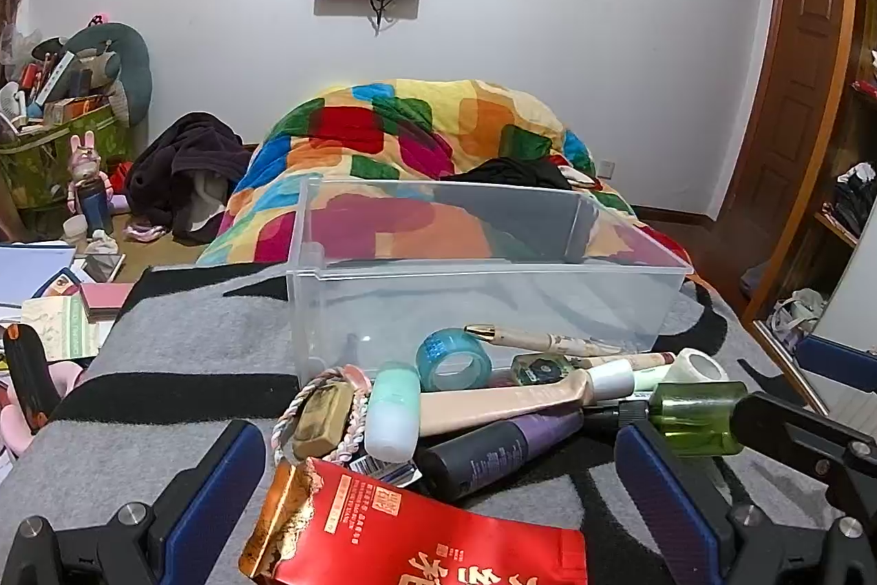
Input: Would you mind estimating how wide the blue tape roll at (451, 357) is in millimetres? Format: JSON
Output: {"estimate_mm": 39}
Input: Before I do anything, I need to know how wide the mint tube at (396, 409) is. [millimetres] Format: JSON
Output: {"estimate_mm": 24}
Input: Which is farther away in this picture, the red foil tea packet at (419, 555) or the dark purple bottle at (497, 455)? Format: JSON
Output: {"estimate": "dark purple bottle"}
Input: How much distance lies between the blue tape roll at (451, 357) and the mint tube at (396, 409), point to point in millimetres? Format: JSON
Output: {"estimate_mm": 47}
